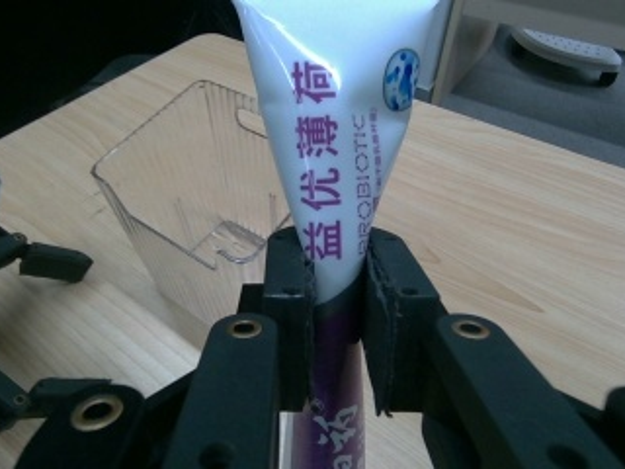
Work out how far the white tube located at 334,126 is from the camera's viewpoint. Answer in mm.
78

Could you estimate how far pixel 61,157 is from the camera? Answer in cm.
39.0

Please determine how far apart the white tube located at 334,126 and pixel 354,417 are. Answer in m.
0.069

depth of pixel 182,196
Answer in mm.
287

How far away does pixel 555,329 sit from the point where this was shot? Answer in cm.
27.6

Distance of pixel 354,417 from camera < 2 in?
no

